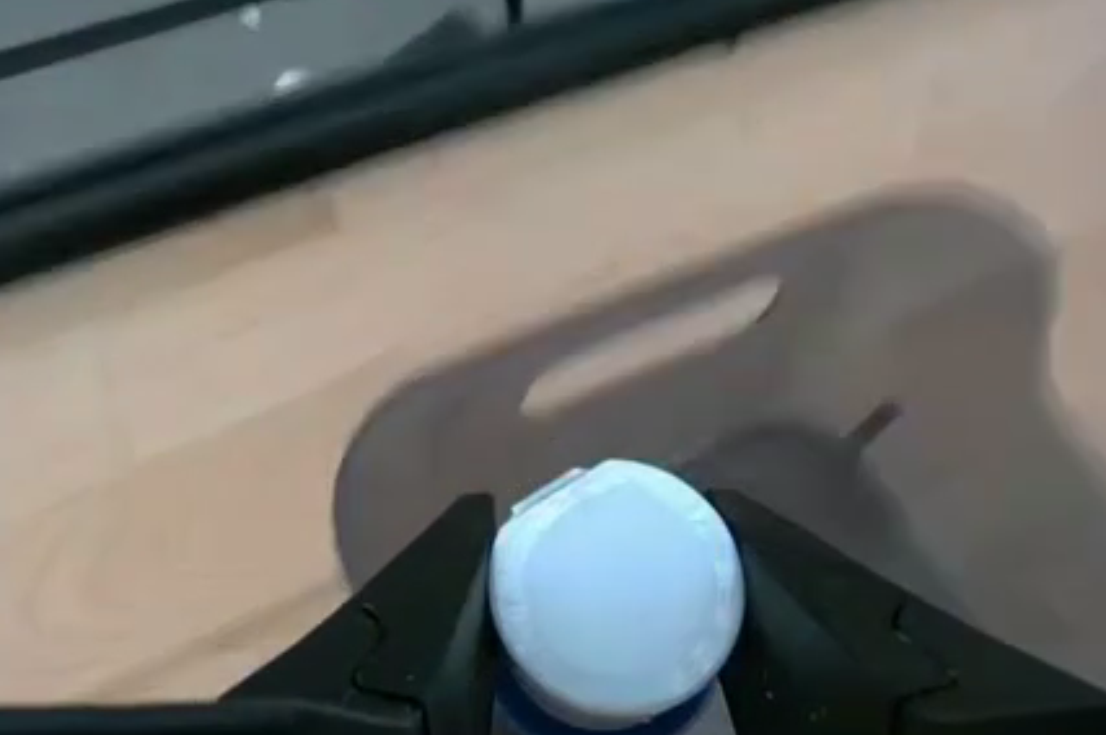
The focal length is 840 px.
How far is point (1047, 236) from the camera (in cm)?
25.9
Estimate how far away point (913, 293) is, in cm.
24.6
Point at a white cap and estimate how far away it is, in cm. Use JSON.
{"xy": [617, 593], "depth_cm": 8.6}
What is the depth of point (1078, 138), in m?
0.279
